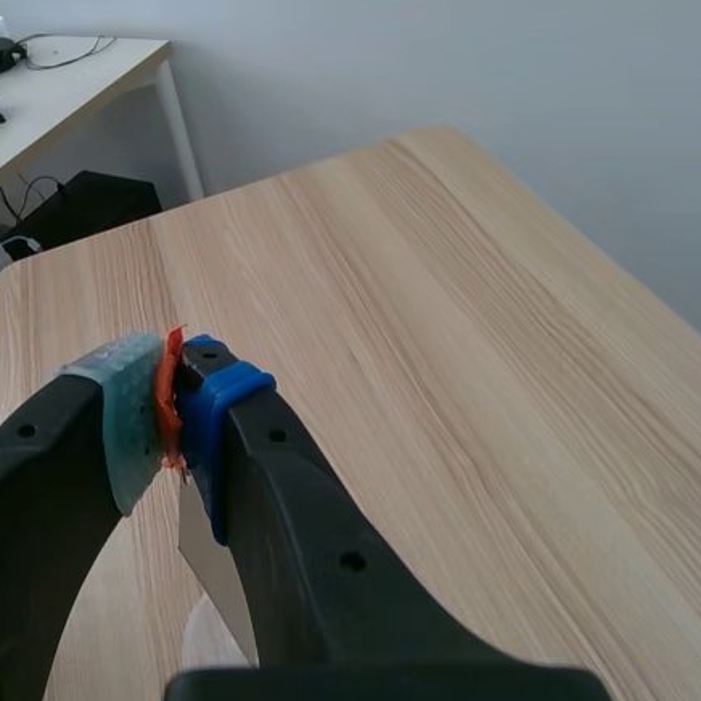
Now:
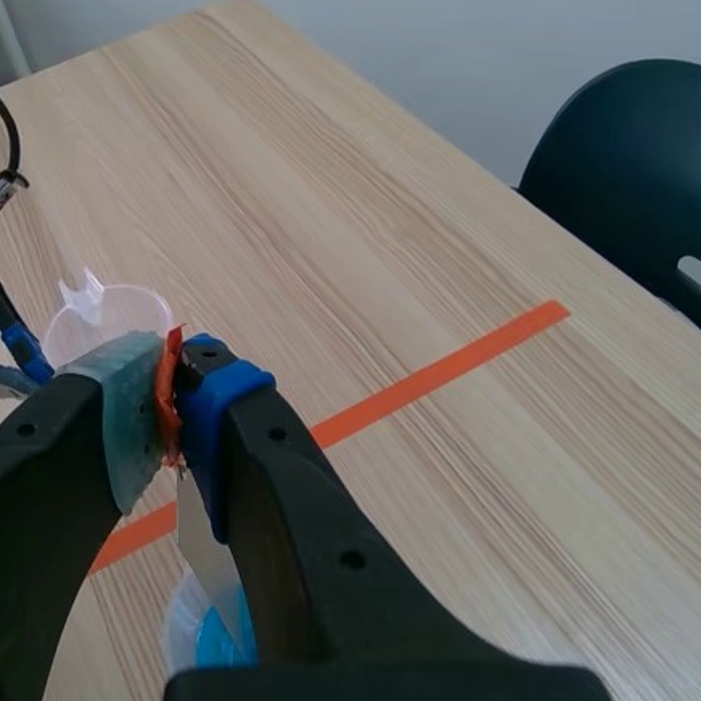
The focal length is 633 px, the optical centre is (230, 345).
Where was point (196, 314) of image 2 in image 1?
hidden
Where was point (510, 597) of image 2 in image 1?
out of view
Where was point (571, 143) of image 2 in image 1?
out of view
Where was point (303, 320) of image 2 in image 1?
[521, 616]
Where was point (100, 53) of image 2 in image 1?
[278, 181]
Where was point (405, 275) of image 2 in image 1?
[677, 574]
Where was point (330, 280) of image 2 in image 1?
[561, 557]
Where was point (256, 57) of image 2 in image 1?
[462, 206]
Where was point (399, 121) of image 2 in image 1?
[656, 322]
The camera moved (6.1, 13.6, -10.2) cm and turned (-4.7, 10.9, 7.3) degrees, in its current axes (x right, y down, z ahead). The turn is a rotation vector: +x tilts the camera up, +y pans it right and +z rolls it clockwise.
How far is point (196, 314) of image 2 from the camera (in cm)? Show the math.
Same point in image 1: hidden, so can't triangulate
Depth by eye ≈ 55.2 cm
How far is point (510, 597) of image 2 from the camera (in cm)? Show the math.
Same point in image 1: out of view, so can't triangulate
Depth by eye ≈ 38.1 cm
